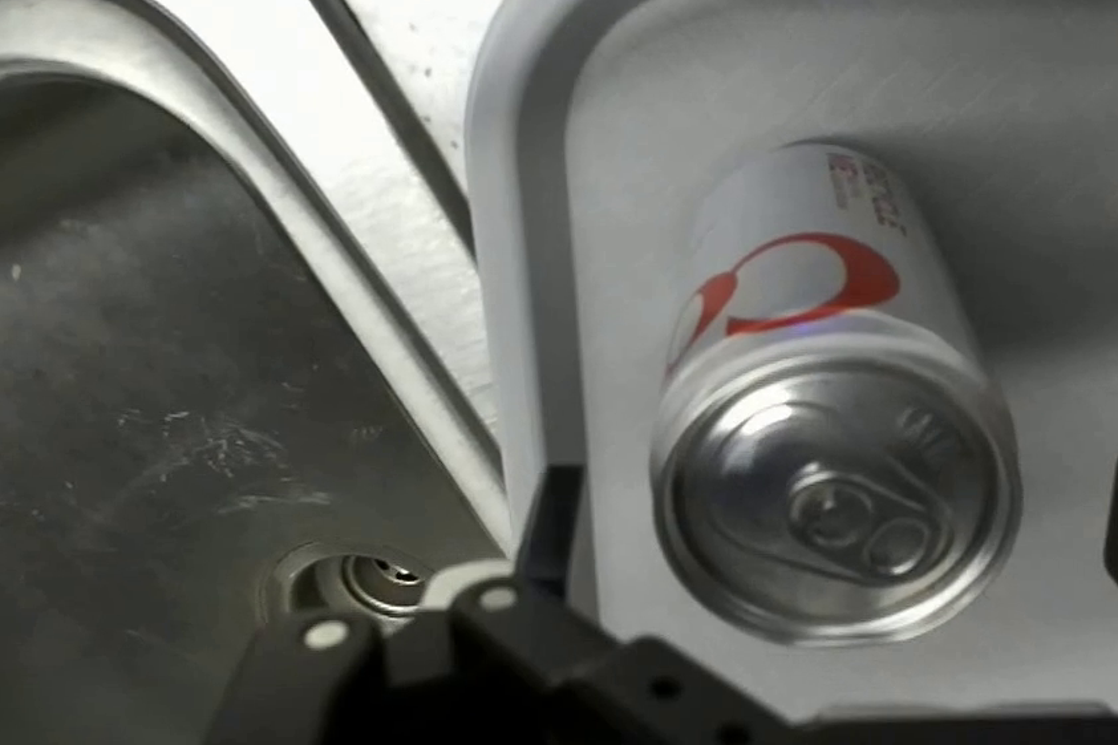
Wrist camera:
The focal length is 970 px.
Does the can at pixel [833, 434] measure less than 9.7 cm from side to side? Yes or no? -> yes
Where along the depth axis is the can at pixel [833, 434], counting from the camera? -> about 14.1 cm
